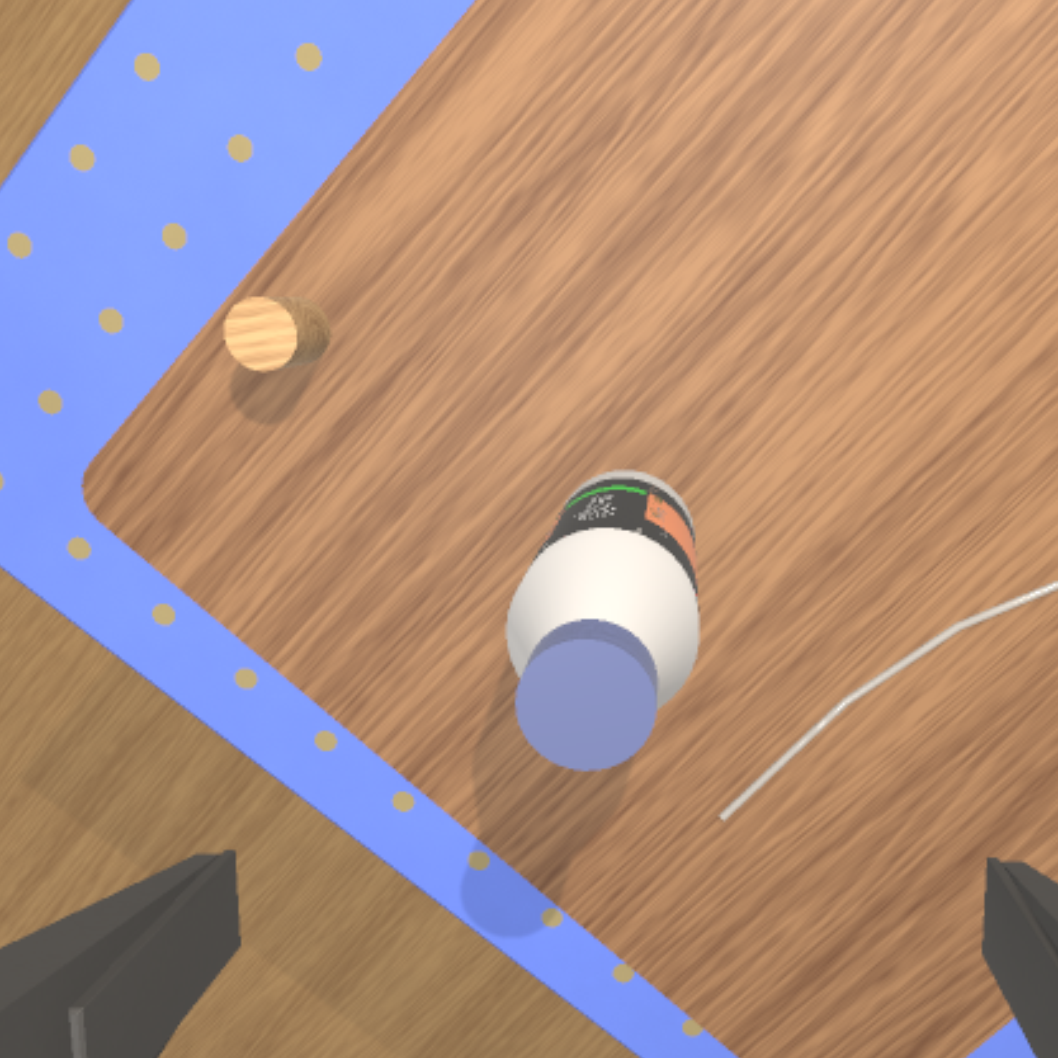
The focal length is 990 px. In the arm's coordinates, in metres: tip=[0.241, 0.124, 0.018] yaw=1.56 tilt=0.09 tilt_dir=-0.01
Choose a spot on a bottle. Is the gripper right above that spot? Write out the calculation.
Bottle: pixel (605, 620)
Going straight down, the gripper lands at: (633, 706)
Error right in the picture ~ -0.007 m
Error up in the picture ~ 0.013 m
Picture right, in the arm's axes = (cos(yaw), sin(yaw)) = (cos(1.56), sin(1.56)) = (0.011, 1.000)
Picture up, in the arm's axes = (-sin(yaw), cos(yaw)) = (-1.000, 0.011)
Move = error right * picture right + error up * picture up = -0.007 * (0.011, 1.000) + 0.013 * (-1.000, 0.011) = (-0.013, -0.007) m
Goal = tip + move = (0.241, 0.124) + (-0.013, -0.007) = (0.228, 0.117) m
Distance to move = sqrt((-0.013)**2 + (-0.007)**2) = 0.015 m
Lined up (within 0.02 m)? 0.015 < 0.02, so yes
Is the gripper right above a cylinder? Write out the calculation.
Cylinder: pixel (275, 333)
Going straight down, the gripper lands at: (633, 706)
Error right in the picture ~ -0.117 m
Error up in the picture ~ 0.072 m
Picture right, in the arm's axes = (cos(yaw), sin(yaw)) = (cos(1.56), sin(1.56)) = (0.011, 1.000)
Picture up, in the arm's axes = (-sin(yaw), cos(yaw)) = (-1.000, 0.011)
Move = error right * picture right + error up * picture up = -0.117 * (0.011, 1.000) + 0.072 * (-1.000, 0.011) = (-0.073, -0.116) m
Goal = tip + move = (0.241, 0.124) + (-0.073, -0.116) = (0.168, 0.008) m
Distance to move = sqrt((-0.073)**2 + (-0.116)**2) = 0.137 m
Lined up (within 0.02 m)? 0.137 >= 0.02, so no
